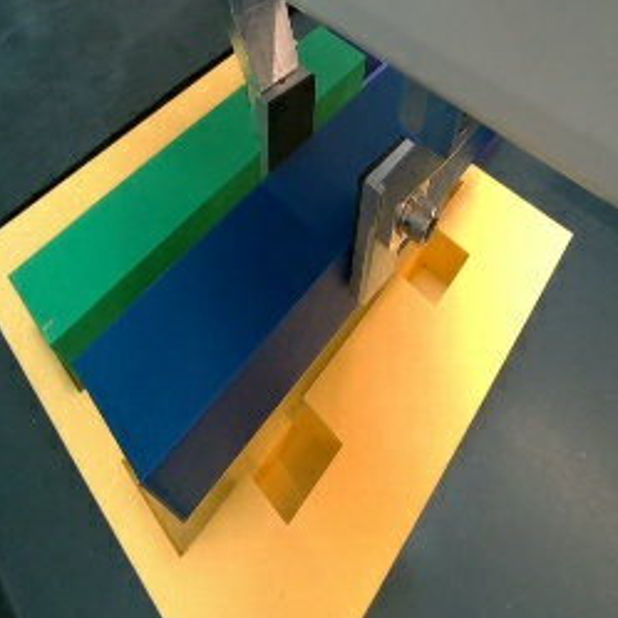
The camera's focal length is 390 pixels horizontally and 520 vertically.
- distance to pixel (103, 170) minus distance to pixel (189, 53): -11.2 cm
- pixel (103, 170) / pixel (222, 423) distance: 17.6 cm
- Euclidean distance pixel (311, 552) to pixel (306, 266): 8.1 cm
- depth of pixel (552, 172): 30.7 cm
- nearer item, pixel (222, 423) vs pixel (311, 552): pixel (222, 423)
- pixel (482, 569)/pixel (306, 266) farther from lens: pixel (482, 569)
